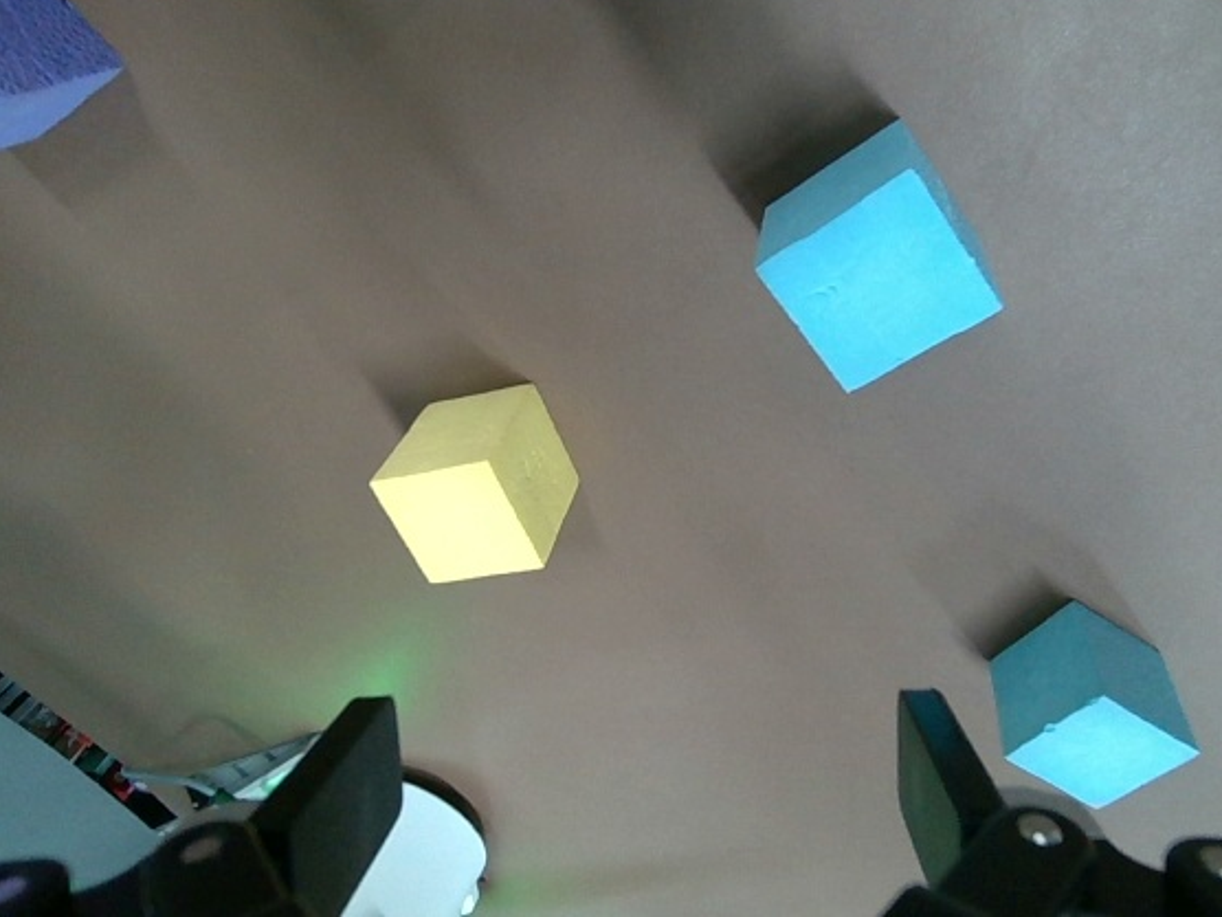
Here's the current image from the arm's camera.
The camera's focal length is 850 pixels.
- How wide must the gripper open to fit around the light blue block at (1089, 704), in centimeters? Just the number.
= 9.0
